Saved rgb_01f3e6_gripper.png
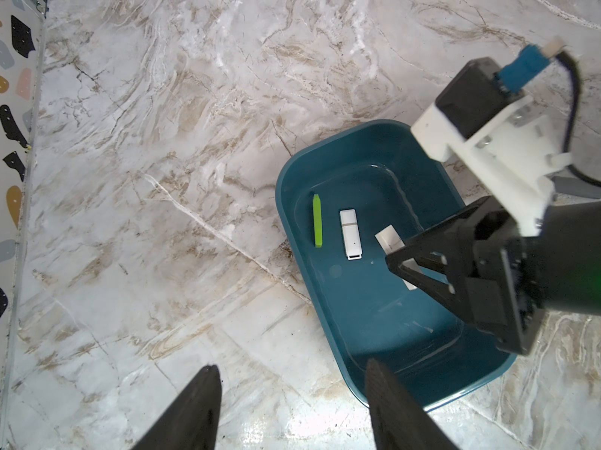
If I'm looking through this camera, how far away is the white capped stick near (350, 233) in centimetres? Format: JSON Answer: {"value_cm": 29.2}
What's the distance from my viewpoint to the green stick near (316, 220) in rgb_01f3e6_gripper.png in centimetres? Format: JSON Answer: {"value_cm": 28.9}
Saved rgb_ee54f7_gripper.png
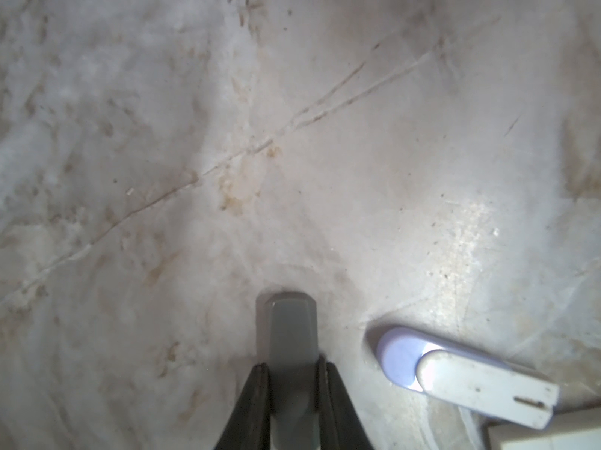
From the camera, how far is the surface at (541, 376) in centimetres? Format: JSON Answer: {"value_cm": 8.3}
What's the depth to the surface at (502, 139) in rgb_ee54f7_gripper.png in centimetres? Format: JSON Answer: {"value_cm": 8.4}
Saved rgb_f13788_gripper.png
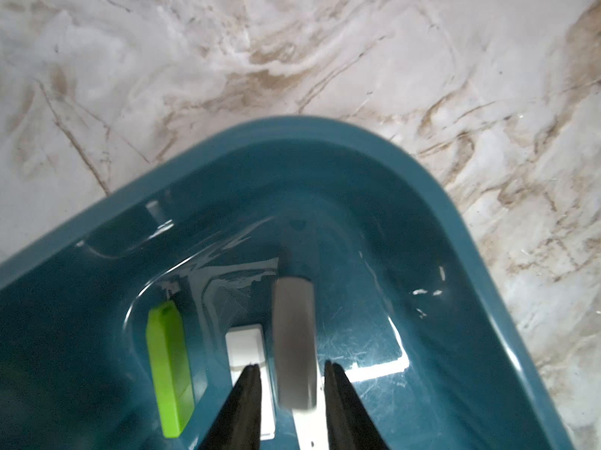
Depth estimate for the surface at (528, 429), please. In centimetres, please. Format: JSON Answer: {"value_cm": 7.7}
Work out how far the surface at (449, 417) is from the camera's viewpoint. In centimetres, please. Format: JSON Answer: {"value_cm": 12.6}
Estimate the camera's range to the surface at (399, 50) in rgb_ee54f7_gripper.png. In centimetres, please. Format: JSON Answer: {"value_cm": 8.4}
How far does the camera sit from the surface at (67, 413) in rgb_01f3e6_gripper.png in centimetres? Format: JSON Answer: {"value_cm": 25.8}
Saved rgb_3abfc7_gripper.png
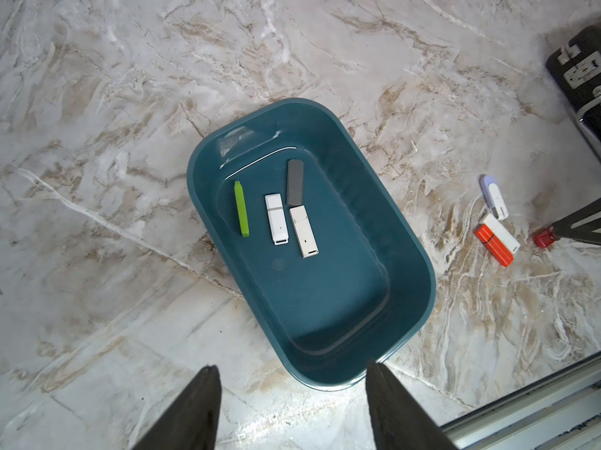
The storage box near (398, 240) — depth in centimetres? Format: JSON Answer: {"value_cm": 26.4}
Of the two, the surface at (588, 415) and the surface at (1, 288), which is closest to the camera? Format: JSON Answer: {"value": "surface at (1, 288)"}
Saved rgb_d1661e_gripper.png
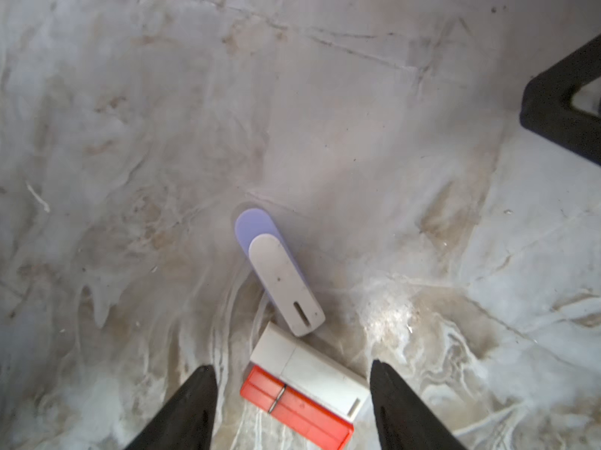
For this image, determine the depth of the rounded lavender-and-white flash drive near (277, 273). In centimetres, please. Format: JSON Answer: {"value_cm": 11.5}
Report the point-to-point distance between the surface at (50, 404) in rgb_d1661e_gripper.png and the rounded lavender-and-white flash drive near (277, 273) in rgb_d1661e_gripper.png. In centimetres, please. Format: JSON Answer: {"value_cm": 13.1}
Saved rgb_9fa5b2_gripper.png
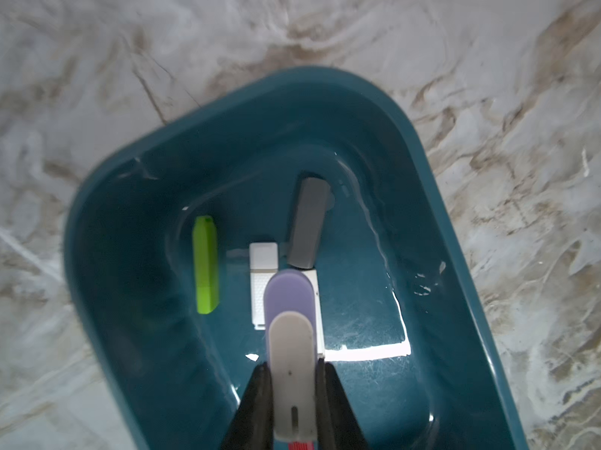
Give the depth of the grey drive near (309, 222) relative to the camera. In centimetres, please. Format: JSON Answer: {"value_cm": 16.3}
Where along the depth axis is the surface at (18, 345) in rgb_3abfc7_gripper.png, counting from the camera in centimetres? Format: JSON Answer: {"value_cm": 22.2}
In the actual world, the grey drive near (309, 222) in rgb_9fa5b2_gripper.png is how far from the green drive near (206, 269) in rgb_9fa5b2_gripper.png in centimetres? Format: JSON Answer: {"value_cm": 7.1}
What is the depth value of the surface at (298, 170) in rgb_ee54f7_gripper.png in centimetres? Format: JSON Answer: {"value_cm": 8.7}
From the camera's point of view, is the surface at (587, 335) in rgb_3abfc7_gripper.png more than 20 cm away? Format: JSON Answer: {"value": true}
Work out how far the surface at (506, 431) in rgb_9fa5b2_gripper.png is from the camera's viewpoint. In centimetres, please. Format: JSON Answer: {"value_cm": 11.7}
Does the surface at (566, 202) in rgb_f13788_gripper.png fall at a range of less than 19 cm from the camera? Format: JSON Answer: {"value": true}
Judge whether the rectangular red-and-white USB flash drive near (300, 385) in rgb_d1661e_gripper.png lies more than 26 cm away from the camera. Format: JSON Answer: {"value": false}
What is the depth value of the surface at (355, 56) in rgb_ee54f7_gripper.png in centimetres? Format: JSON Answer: {"value_cm": 8.4}
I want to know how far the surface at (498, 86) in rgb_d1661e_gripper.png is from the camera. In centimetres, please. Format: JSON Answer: {"value_cm": 10.9}
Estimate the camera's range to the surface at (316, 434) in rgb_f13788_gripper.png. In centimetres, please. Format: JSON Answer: {"value_cm": 12.3}
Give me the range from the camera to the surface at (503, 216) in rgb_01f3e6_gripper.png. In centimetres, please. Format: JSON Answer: {"value_cm": 15.8}
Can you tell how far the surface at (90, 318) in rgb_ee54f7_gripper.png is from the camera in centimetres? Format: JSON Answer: {"value_cm": 9.2}
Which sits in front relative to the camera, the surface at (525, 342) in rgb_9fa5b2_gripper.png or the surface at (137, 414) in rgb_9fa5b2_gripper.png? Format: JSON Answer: {"value": "surface at (137, 414) in rgb_9fa5b2_gripper.png"}
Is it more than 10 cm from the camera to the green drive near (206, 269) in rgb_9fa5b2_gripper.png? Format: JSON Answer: {"value": true}
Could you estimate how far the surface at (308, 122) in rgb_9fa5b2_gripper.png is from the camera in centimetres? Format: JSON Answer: {"value_cm": 13.8}
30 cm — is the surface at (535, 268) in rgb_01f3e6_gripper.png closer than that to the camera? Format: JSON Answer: {"value": true}
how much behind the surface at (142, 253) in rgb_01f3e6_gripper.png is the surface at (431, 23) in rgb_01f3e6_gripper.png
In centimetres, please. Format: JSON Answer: {"value_cm": 7.5}
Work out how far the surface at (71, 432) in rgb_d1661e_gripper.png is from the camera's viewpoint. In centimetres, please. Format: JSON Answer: {"value_cm": 12.3}
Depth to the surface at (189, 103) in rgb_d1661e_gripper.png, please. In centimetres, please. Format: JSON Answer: {"value_cm": 11.2}
